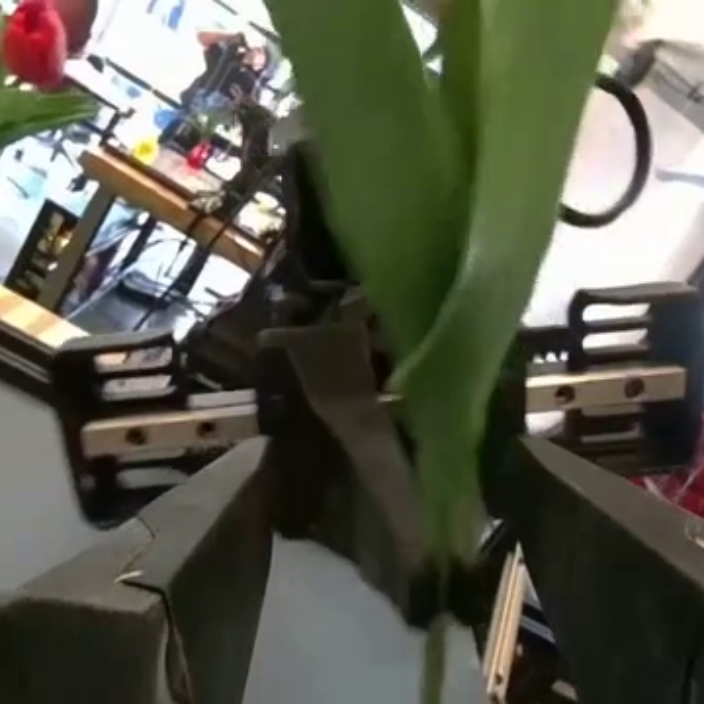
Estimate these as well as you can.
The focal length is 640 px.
Q: The leaf @ 413,196 is the target. How far do I shift sideways and vertically to align? Answer in centimetres. Digits only. Use signs: + is right and down.
A: [0.1, -4.7]
